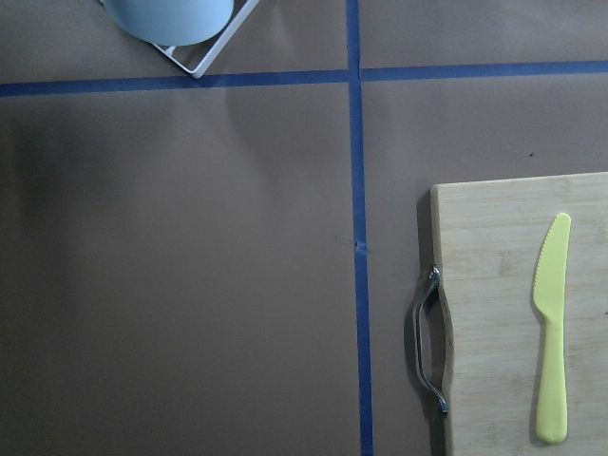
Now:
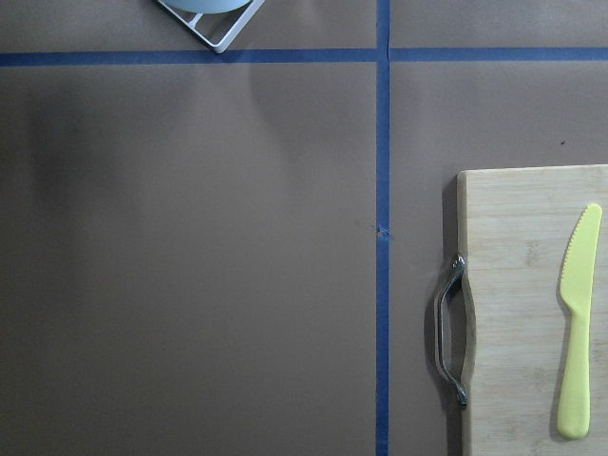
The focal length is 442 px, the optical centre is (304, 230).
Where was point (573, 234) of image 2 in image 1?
[544, 243]
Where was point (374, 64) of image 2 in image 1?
[346, 84]
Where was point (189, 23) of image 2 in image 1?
[166, 51]
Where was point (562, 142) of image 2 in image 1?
[531, 155]
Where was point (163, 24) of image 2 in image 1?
[142, 52]
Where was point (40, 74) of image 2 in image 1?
[24, 104]
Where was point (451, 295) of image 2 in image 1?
[429, 306]
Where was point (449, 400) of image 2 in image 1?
[431, 408]
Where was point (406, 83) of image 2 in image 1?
[377, 101]
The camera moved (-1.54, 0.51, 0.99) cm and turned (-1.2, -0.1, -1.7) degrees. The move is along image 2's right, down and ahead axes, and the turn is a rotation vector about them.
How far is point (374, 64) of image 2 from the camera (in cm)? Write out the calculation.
In image 1: (346, 84)
Lens distortion: small
Corrected for the turn = (346, 84) rotated by (1.2, 0.1, 1.7) degrees = (352, 75)
Parallax in x = 352 − 374 = -22 px
Pixels from centre = 352 − 304 = 48 px
Depth = (focal length × move right − pixels from centre × move ahead) ÷ parallax = (442 × (-1.54) − 48 × 0.99) ÷ (-22) = (-680.68 − 47.52) ÷ (-22) = -728.2 ÷ (-22) = 33.1 cm
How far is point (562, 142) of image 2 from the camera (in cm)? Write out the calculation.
In image 1: (531, 155)
Lens distortion: small
Corrected for the turn = (531, 155) rotated by (1.2, 0.1, 1.7) degrees = (535, 152)
Parallax in x = 535 − 562 = -27 px
Pixels from centre = 535 − 304 = 231 px
Depth = (focal length × move right − pixels from centre × move ahead) ÷ parallax = (442 × (-1.54) − 231 × 0.99) ÷ (-27) = (-680.68 − 228.69) ÷ (-27) = -909.37 ÷ (-27) = 33.7 cm
